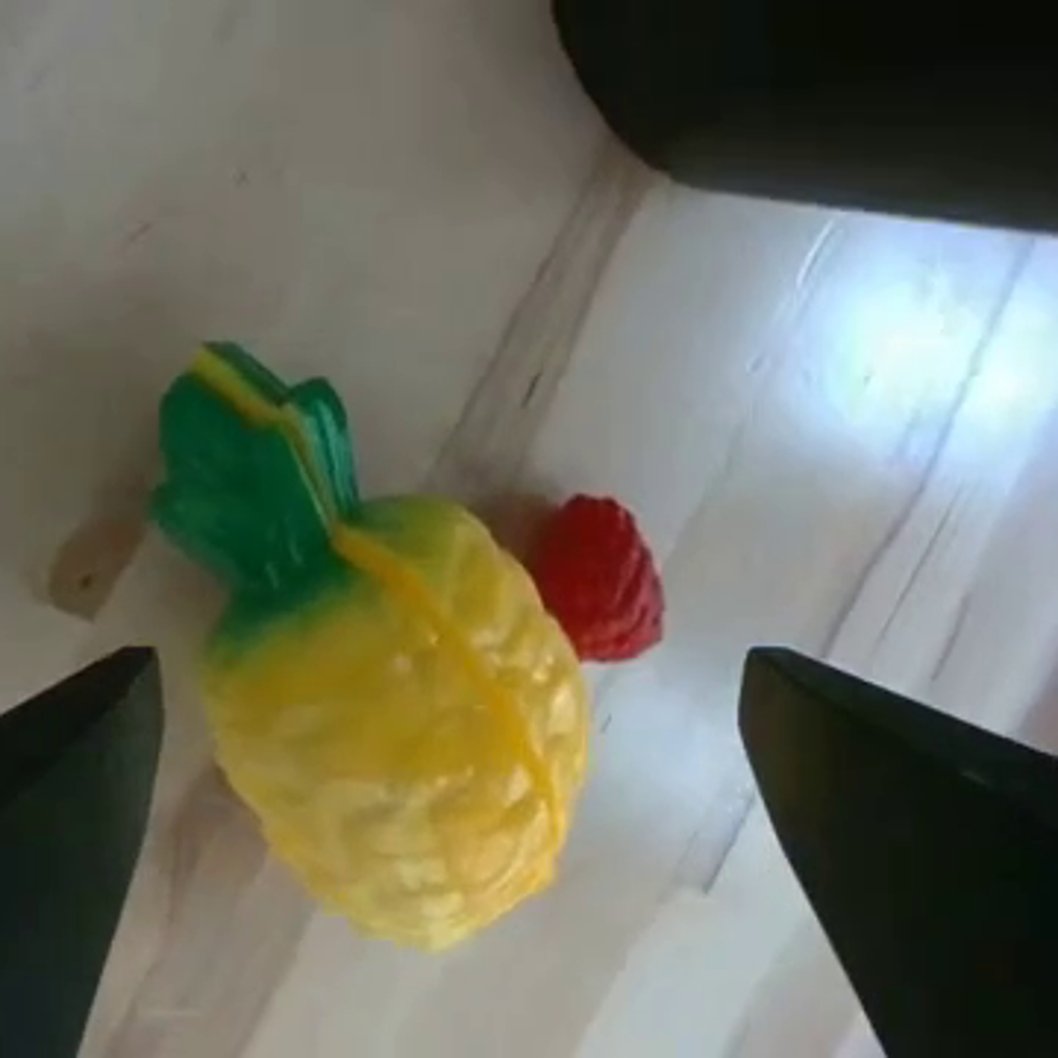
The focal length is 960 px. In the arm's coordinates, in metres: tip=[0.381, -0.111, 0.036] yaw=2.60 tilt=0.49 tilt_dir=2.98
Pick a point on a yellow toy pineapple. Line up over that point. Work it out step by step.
Yellow toy pineapple: at (398, 695)
Spot straight below the gripper: (464, 678)
Error right in the image: about -0.008 m
Error up in the image: about -0.002 m
Image right, in the arm's axes = (cos(yaw), sin(yaw)) = (cos(2.60), sin(2.60)) = (-0.857, 0.516)
Image up, in the arm's axes = (-sin(yaw), cos(yaw)) = (-0.516, -0.857)
Move = error right * image right + error up * image up = -0.008 * (-0.857, 0.516) + (-0.002) * (-0.516, -0.857) = (0.008, -0.002) m
New position = tip + move = (0.381, -0.111) + (0.008, -0.002) = (0.389, -0.113) m
Distance to move = sqrt(0.008^2 + (-0.002)^2) = 0.008 m
Already lined up (within 0.02 m)? 0.008 < 0.02, so yes
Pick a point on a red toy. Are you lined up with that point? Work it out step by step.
Red toy: at (592, 562)
Spot straight below the gripper: (464, 678)
Error right in the image: about 0.041 m
Error up in the image: about 0.004 m
Image right, in the arm's axes = (cos(yaw), sin(yaw)) = (cos(2.60), sin(2.60)) = (-0.857, 0.516)
Image up, in the arm's axes = (-sin(yaw), cos(yaw)) = (-0.516, -0.857)
Move = error right * image right + error up * image up = 0.041 * (-0.857, 0.516) + 0.004 * (-0.516, -0.857) = (-0.037, 0.018) m
New position = tip + move = (0.381, -0.111) + (-0.037, 0.018) = (0.344, -0.093) m
Distance to move = sqrt((-0.037)^2 + 0.018^2) = 0.041 m
Lined up (within 0.02 m)? 0.041 >= 0.02, so no
